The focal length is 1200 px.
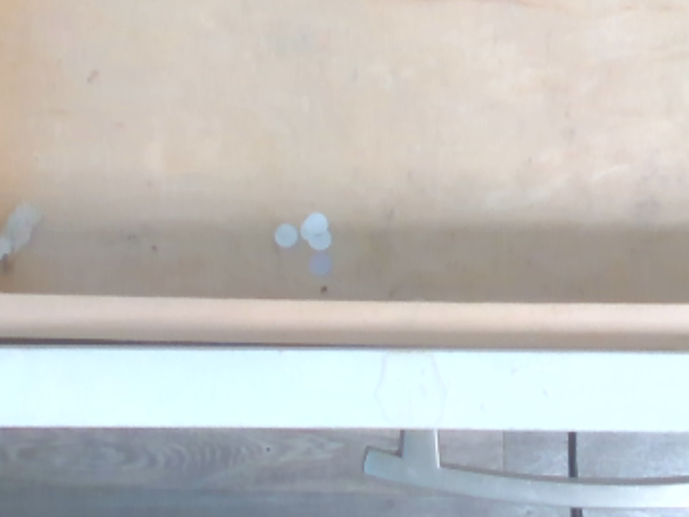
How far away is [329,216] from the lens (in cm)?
41.2

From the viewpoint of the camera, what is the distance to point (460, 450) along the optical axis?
44.49 inches

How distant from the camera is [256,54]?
1.358 feet

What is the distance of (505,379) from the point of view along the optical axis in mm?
307

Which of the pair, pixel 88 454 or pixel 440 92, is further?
pixel 88 454

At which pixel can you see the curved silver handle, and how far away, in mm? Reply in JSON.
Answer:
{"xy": [594, 494], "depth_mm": 370}

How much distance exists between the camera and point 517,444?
1132mm

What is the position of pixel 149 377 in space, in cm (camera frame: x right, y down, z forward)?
(-5.0, 3.0, 30.6)

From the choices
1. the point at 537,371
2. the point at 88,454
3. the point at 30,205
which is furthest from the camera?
the point at 88,454

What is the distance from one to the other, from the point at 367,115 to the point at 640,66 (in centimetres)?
9.6

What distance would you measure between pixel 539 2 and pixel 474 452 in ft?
2.492

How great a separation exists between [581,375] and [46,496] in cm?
89.5

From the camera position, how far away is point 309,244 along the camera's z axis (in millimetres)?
411

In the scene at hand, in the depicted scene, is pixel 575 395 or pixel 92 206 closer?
pixel 575 395

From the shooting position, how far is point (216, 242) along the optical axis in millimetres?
409

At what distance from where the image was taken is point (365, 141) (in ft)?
1.360

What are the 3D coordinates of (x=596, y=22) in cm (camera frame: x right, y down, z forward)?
(8.7, -8.2, 42.2)
